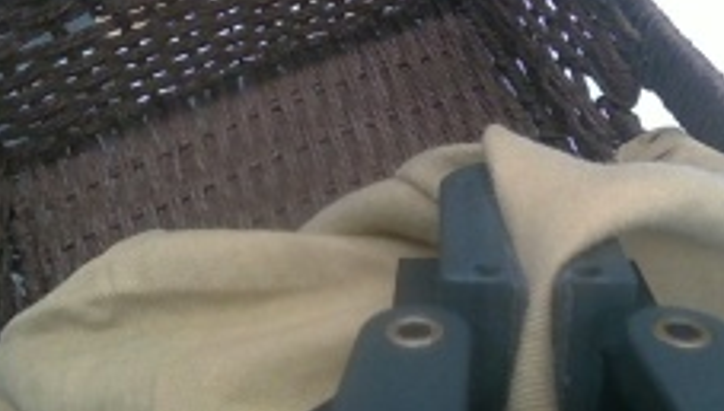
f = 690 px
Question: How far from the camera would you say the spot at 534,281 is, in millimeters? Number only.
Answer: 86

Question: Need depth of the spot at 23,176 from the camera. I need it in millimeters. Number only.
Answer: 353

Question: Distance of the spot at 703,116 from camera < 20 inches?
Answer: Yep

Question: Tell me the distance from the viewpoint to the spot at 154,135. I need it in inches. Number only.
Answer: 14.1

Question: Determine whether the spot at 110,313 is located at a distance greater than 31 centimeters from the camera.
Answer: Nope

